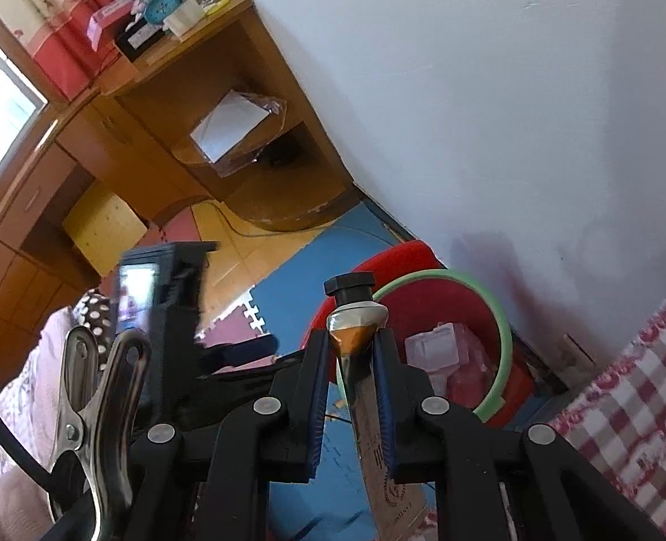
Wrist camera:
**Question:** Compared with the wooden desk seen at 185,97, is the black cap seen at 349,283 closer to the camera?
**Answer:** Yes

**Question:** please estimate depth for the spot at 543,137
[meters] Roughly is fine.
**Answer:** 0.25

**Question:** the camera and the spot at 407,360 more than 0.5 m apart?
**Answer:** Yes

